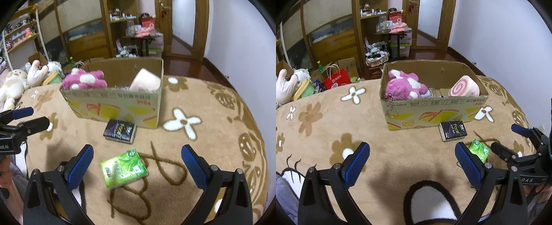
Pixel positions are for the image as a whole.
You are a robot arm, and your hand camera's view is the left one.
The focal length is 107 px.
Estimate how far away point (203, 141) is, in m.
0.205
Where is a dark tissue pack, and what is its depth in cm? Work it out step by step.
Position in the image: (119, 131)
Opposite edges: (117, 141), (121, 120)
Size in the image = sqrt((121 - 117)**2 + (141 - 120)**2) = 21 px
Actual size ~ 4.8 cm
Depth = focal length * actual size / size in the image = 107 * 4.8 / 21 = 24.5 cm
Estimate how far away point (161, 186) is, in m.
0.161
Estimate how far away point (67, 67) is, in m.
1.004
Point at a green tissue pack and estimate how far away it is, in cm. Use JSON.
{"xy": [124, 168], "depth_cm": 16.1}
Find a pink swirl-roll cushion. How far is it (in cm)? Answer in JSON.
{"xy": [145, 80], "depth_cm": 19.3}
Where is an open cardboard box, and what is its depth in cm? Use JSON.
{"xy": [120, 105], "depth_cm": 20.5}
